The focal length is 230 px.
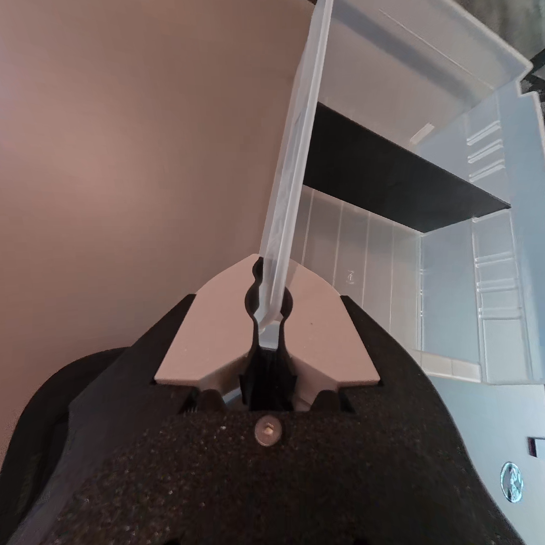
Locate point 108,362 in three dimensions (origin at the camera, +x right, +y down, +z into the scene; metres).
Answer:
(-0.097, 0.053, 0.135)

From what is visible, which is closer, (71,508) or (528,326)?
(71,508)

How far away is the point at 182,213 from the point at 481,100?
318 mm

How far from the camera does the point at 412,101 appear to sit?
24.9 cm

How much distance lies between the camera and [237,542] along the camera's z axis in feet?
0.120

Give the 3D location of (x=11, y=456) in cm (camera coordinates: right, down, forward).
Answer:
(-13.3, 9.4, 11.7)

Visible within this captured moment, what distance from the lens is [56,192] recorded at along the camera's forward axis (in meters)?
0.158

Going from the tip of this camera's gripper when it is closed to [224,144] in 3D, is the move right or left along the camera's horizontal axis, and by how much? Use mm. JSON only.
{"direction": "left", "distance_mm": 42}

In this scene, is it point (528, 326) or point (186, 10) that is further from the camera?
point (186, 10)

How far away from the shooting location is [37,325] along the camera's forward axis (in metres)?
0.140

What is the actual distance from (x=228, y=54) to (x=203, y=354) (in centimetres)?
29.2

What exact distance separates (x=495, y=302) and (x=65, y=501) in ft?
0.876

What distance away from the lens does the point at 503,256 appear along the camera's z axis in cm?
19.0

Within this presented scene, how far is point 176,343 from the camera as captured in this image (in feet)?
0.243

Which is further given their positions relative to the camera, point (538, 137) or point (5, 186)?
point (538, 137)

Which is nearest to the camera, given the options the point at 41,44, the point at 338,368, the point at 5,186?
the point at 338,368

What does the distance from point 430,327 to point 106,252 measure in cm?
29.4

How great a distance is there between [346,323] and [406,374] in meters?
0.023

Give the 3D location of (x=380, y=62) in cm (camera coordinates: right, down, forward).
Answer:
(10.5, -20.5, 22.3)

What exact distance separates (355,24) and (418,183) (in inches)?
6.01

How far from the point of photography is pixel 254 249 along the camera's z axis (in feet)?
0.650

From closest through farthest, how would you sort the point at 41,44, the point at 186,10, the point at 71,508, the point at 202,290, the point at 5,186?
the point at 71,508, the point at 202,290, the point at 5,186, the point at 41,44, the point at 186,10

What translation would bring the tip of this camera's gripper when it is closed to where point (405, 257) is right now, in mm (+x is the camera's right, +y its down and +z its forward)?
(147, -8, 105)

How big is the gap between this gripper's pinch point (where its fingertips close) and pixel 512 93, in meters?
0.280

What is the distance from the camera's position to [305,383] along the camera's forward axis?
2.76 inches

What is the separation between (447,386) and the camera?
23.6 centimetres

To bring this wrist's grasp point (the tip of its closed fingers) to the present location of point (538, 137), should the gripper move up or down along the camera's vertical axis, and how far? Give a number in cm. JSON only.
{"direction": "up", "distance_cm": 10.2}
